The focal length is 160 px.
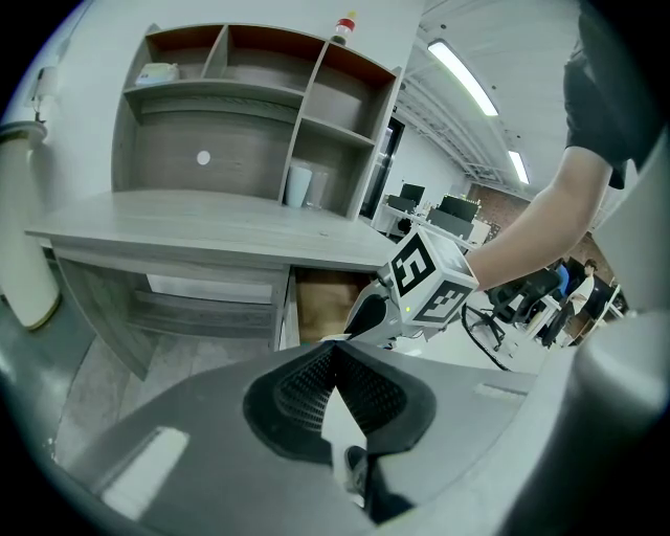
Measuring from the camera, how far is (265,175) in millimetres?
498

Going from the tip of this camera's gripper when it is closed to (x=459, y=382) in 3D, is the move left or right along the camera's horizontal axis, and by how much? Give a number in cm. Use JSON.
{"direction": "right", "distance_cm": 4.1}

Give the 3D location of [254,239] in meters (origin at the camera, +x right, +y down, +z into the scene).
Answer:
(-0.120, -0.039, 0.224)

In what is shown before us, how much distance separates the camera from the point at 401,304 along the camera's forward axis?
153mm

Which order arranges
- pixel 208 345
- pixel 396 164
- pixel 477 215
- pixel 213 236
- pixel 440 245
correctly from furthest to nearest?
1. pixel 396 164
2. pixel 477 215
3. pixel 208 345
4. pixel 213 236
5. pixel 440 245

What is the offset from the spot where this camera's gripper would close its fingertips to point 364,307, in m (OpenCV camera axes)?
(0.041, 0.014, 0.134)

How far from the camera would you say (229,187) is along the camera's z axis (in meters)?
0.478

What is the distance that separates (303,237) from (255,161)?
0.419 m

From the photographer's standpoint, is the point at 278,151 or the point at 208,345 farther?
the point at 208,345

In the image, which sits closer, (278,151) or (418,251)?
(418,251)

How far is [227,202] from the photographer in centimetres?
36.4

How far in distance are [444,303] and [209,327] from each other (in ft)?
2.585

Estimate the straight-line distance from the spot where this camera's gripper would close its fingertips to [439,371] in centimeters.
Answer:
6.8

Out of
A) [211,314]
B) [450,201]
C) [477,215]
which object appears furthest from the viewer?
[450,201]

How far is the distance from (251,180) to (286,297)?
466 millimetres

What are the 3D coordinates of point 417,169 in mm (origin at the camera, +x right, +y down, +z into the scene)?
(2064, -2382, 3311)

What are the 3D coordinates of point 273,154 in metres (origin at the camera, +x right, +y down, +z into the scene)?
(-0.211, -0.388, 0.470)

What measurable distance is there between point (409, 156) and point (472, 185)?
2840 millimetres

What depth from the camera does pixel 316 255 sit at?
9.28 inches

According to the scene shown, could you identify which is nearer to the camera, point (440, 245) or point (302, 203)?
point (440, 245)

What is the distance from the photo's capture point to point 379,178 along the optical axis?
330.3 centimetres

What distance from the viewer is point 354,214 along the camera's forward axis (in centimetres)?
56.3

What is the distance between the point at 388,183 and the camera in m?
3.360

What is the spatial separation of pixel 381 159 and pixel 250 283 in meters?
3.893

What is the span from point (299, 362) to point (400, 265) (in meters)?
0.141

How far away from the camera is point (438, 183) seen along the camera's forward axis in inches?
143.19

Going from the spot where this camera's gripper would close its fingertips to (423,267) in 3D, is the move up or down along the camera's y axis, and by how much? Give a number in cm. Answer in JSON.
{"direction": "up", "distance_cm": 5.1}
